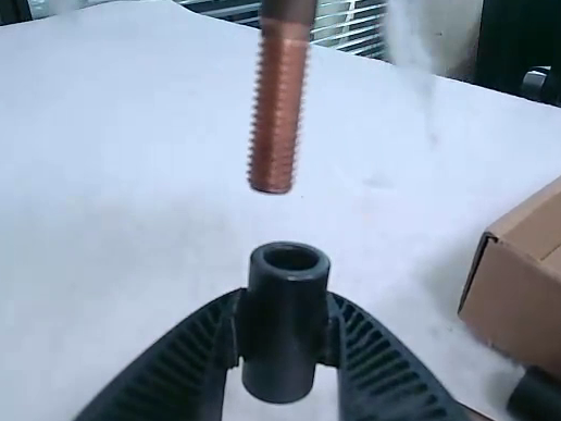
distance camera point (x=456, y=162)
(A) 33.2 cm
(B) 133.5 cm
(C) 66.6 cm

A

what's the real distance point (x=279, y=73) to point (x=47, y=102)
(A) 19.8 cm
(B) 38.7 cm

B

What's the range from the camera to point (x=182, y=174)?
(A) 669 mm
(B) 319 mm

B

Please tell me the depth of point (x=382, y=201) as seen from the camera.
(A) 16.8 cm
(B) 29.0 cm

B

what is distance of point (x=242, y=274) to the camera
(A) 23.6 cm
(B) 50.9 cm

A

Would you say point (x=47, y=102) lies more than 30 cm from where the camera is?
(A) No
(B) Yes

B

